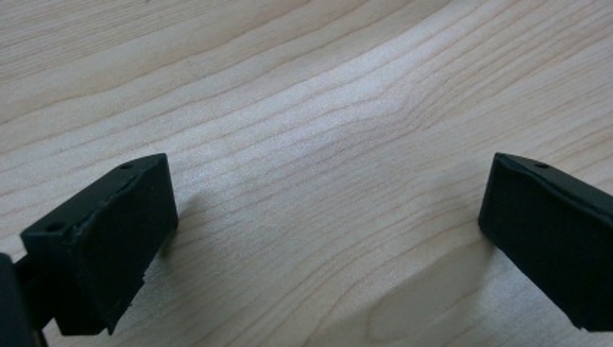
Input: How distant is the point at (519,55) from the point at (93,136)?
(A) 8.9cm
(B) 16.5cm
(C) 2.6cm
(D) 4.8cm
Output: B
Input: the depth at the point at (382,29)?
(A) 12.9cm
(B) 7.7cm
Output: A
Input: From this vantage point, how far off is the point at (237,93)?
(A) 7.4cm
(B) 11.6cm
Output: B
Input: Distance of the point at (93,136) from the lens?
(A) 10.7cm
(B) 6.5cm
(C) 17.8cm
Output: A
Input: What's the camera depth reading for the point at (586,52)?
(A) 12.7cm
(B) 22.4cm
Output: A
Input: Measure how far the point at (171,148) and the point at (554,243) are from each other.
(A) 20.5cm
(B) 10.9cm
(C) 5.8cm
Output: B
Input: What's the distance to the point at (554,243) from the camera position?
(A) 3.1cm
(B) 29.3cm
(C) 13.8cm
(D) 6.5cm
Output: D
